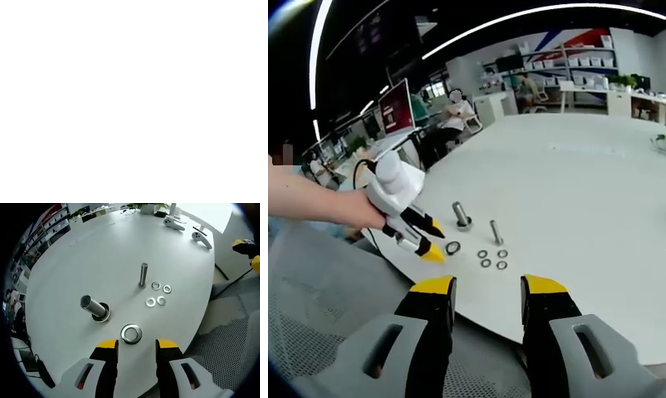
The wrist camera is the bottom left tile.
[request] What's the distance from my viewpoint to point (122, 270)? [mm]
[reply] ~194 millimetres
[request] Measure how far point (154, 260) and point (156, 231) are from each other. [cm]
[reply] ~23.3 centimetres
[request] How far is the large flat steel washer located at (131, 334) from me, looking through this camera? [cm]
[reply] ~14.5 centimetres
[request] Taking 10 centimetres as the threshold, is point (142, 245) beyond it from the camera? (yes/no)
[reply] yes
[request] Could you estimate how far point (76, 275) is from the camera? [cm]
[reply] ~19.4 centimetres
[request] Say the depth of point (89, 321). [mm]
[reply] ~151 millimetres
